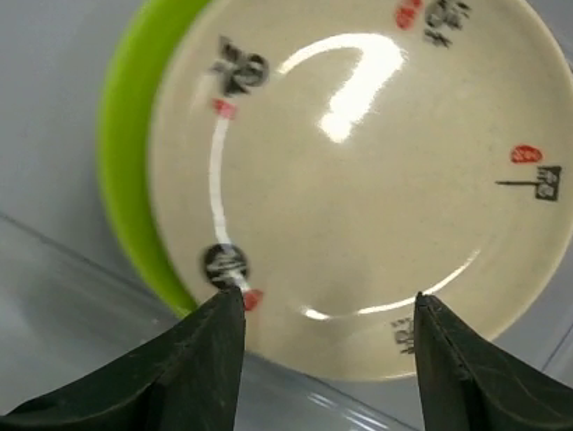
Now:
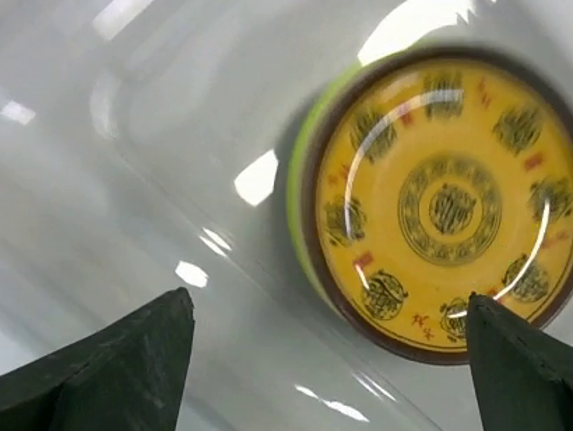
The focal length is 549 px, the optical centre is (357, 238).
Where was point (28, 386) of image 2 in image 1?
on the gripper
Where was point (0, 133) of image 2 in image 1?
out of view
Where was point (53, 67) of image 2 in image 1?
out of view
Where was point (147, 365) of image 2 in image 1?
on the gripper
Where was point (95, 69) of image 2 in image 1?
out of view
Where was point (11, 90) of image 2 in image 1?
out of view
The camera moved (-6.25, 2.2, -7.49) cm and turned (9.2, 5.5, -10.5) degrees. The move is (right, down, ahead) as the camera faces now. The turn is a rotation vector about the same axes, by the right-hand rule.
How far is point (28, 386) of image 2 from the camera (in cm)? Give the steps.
Match in image 1: it moves with the camera, so can't triangulate
Estimated depth ≈ 8.3 cm
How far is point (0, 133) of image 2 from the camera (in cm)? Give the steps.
Match in image 1: out of view, so can't triangulate
Estimated depth ≈ 24.8 cm
